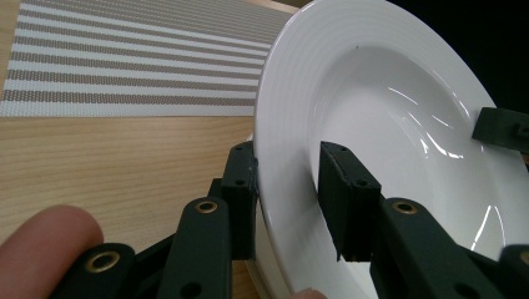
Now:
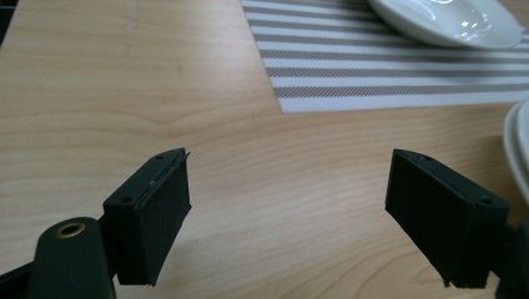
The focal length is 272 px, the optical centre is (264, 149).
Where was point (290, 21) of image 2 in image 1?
[79, 30]
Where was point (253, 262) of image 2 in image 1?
out of view
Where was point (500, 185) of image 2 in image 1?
hidden
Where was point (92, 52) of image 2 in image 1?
out of view
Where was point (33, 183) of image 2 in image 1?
out of view
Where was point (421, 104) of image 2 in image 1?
[209, 115]
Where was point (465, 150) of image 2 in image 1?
hidden
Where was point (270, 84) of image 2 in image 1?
[0, 88]
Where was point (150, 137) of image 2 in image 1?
out of view
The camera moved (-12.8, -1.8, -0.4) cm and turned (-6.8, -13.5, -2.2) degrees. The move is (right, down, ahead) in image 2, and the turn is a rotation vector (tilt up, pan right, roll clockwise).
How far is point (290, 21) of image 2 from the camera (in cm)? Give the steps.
Match in image 1: (79, 30)
Lens distortion: small
Corrected for the turn = (79, 30) rotated by (6.8, 13.5, 2.2) degrees = (158, 1)
Parallax in x = 158 - 290 = -132 px
Pixels from centre = 158 - 264 = -106 px
Depth = (focal length · move right - pixels from centre · move ahead) / parallax = (272 · (-12.8) - (-106) · (-0.4)) / (-132) = (-3481.6 - 42.4) / (-132) = -3524 / (-132) = 26.7 cm
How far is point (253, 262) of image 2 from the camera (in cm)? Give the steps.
Match in image 1: out of view, so can't triangulate
Estimated depth ≈ 13.2 cm
